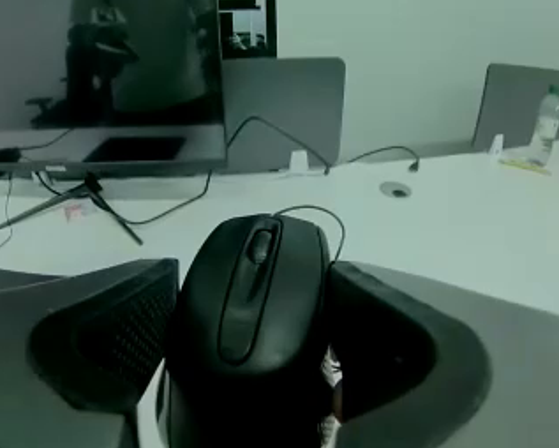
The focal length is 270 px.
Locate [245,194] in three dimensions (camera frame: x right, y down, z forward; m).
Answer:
(-0.066, -0.056, 0.530)

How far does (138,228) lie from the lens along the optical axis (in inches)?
17.32

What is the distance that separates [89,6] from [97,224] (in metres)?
0.369

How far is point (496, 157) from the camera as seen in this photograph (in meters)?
0.646

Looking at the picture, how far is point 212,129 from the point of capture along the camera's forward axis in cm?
36.5

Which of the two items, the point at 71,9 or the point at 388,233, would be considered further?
the point at 388,233

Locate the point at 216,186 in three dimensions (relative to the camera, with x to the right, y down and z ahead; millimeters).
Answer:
(-132, -76, 547)

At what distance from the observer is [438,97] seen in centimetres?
78.7

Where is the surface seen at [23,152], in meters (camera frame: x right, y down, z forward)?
(-0.452, -0.092, 0.343)

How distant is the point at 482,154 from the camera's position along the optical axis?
65.8 cm

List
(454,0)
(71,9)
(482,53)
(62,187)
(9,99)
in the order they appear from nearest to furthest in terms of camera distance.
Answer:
(71,9), (9,99), (62,187), (454,0), (482,53)

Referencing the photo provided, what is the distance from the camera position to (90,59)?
268mm

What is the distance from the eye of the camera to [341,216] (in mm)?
482

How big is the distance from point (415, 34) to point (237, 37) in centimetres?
56.7

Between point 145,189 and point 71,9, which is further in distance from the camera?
point 145,189

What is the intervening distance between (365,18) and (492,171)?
1.804 ft

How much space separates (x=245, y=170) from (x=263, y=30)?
0.438 m

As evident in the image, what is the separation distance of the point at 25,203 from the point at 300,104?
0.640 meters

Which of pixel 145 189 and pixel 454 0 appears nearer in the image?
pixel 145 189

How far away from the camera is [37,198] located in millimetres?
467

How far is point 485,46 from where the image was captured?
2.282 ft

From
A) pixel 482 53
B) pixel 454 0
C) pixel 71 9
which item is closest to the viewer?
pixel 71 9

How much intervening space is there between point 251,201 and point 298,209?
0.091 meters
